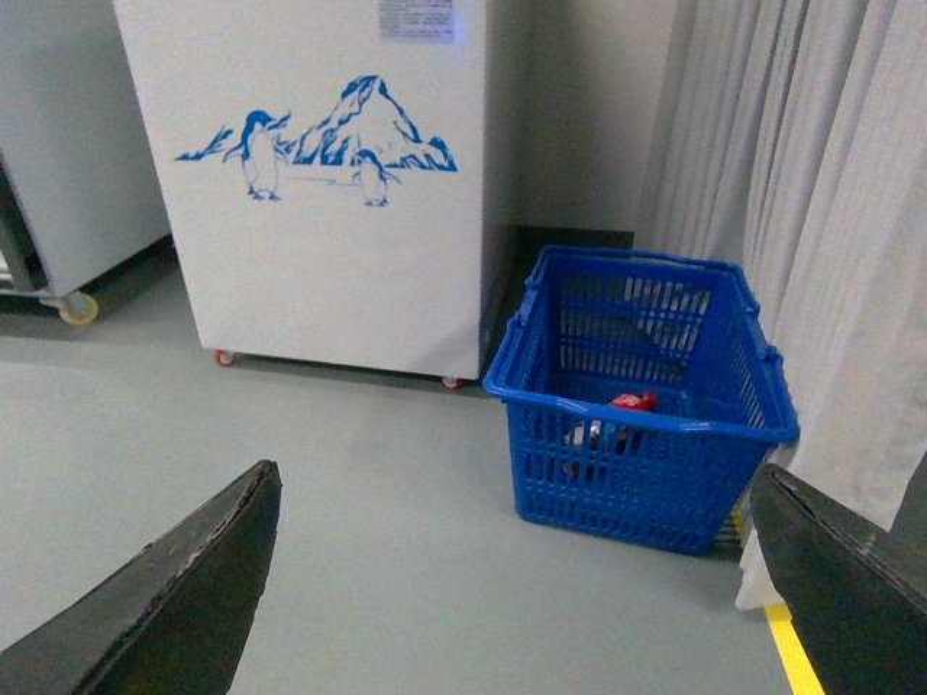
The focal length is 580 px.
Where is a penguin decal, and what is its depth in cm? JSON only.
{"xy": [258, 152], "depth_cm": 84.3}
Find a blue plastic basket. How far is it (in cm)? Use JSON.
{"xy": [590, 477], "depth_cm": 73.5}
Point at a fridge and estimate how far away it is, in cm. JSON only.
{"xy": [333, 138], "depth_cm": 81.2}
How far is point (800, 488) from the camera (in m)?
0.090
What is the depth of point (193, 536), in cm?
7.9
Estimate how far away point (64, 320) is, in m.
1.269
